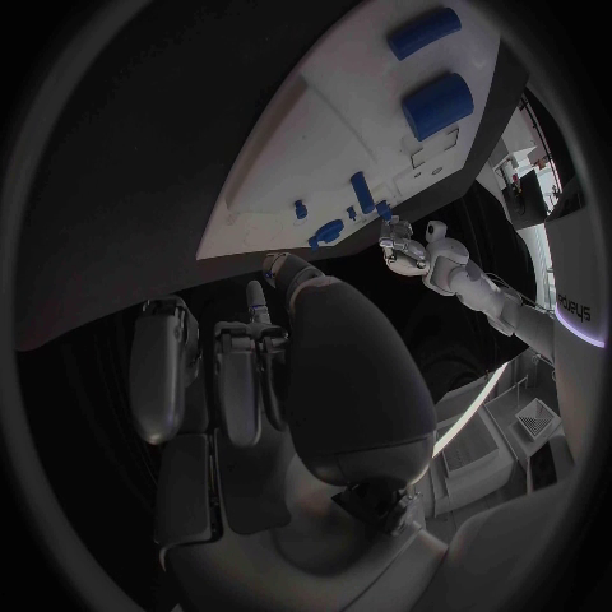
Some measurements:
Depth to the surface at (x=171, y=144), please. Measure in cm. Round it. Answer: 7 cm
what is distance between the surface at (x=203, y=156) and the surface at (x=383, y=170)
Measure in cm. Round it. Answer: 21 cm
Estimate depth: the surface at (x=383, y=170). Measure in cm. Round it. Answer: 19 cm
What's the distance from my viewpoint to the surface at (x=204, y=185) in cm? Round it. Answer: 12 cm
